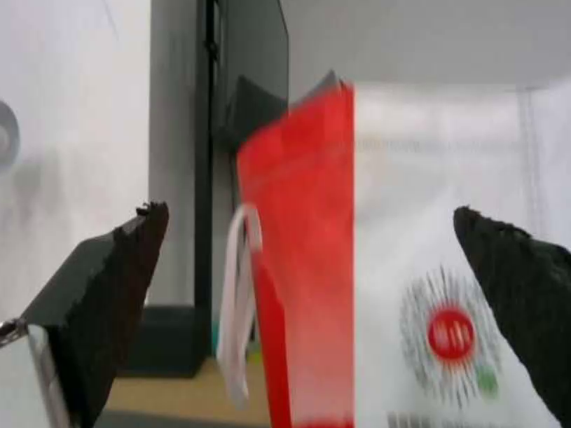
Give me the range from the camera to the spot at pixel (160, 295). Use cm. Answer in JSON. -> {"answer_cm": 93.8}
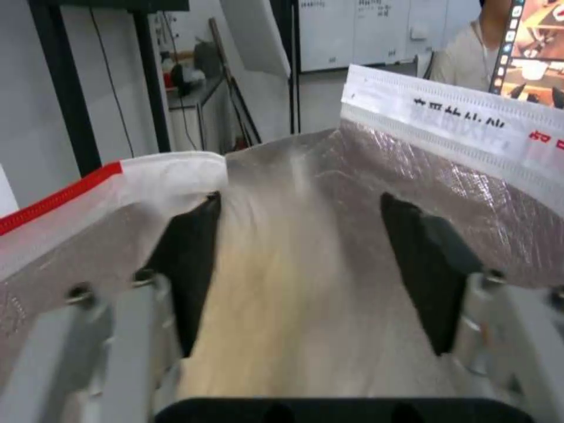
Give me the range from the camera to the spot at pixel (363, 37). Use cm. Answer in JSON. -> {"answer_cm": 247.5}
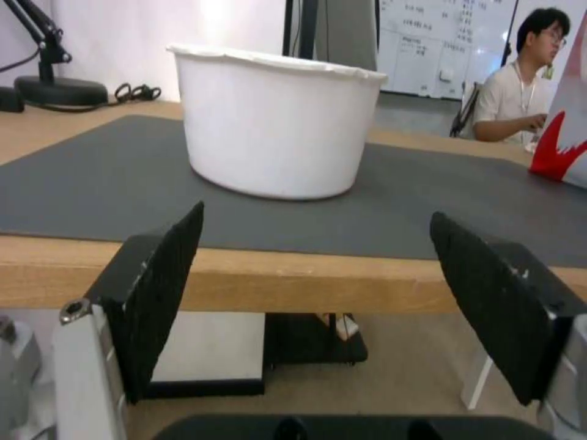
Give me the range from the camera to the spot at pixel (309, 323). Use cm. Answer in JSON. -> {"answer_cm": 133.2}
